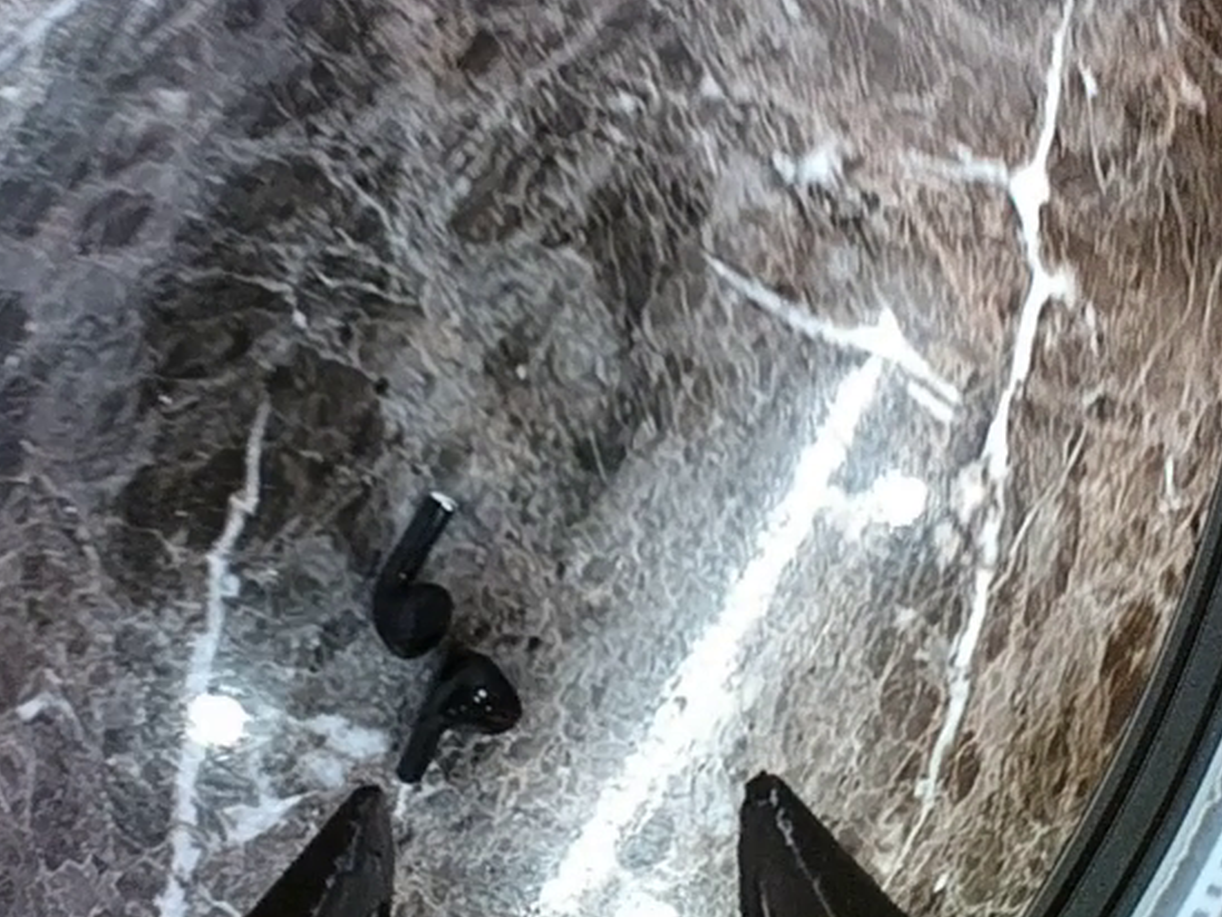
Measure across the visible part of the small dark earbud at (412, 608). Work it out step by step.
Actual span ≈ 2.6 cm
Edge pixels: (411, 657), (414, 519)
Span in pixels = √((414 - 411)² + (657 - 519)²) = 138 px
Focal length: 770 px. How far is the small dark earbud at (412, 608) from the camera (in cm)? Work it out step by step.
Depth = focal length · actual span / span in pixels = 770 · 2.6 / 138 = 14.5 cm
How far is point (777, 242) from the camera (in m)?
0.162
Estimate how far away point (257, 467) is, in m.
0.144
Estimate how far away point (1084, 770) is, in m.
0.164
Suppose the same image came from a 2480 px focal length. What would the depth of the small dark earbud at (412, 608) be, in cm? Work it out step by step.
Depth = focal length · actual span / span in pixels = 2480 · 2.6 / 138 = 46.7 cm
